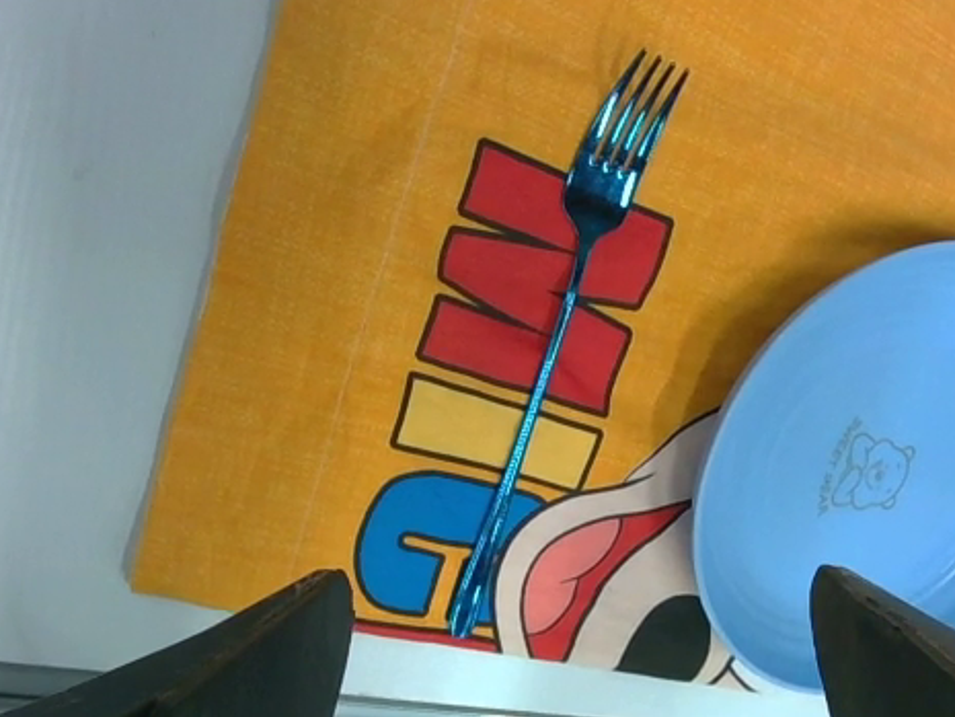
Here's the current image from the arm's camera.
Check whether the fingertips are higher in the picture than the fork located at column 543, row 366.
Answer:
No.
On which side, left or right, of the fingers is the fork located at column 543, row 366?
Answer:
Left, I think.
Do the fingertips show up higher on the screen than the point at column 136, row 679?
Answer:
Yes.
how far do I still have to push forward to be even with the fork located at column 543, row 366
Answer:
I'd say 13.1 centimetres.
